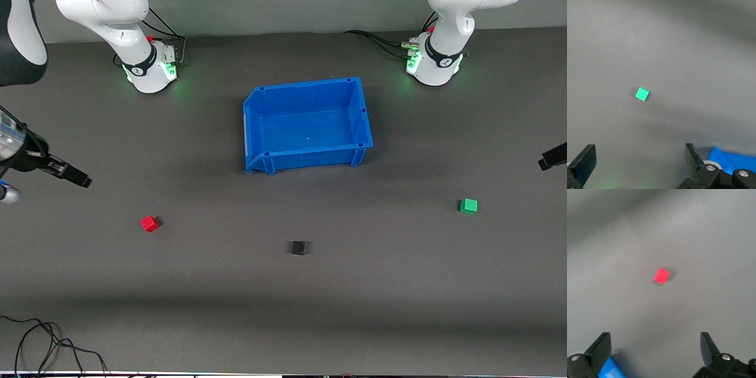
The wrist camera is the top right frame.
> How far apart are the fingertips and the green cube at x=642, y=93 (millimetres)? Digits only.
410
